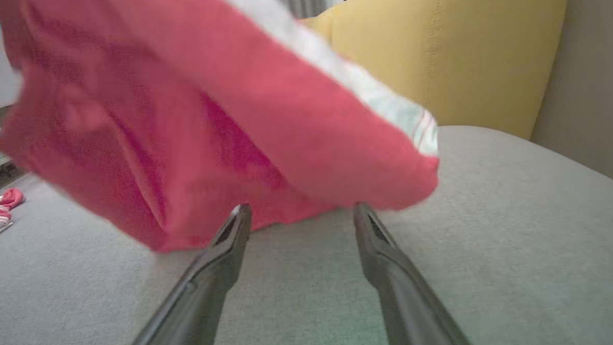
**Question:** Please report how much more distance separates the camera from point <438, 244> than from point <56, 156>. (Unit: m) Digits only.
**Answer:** 0.077

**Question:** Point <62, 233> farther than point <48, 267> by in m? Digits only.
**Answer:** 0.055

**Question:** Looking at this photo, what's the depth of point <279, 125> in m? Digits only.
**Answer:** 0.125

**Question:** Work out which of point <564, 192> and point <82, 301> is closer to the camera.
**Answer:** point <82, 301>

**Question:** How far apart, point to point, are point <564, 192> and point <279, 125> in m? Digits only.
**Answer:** 0.320

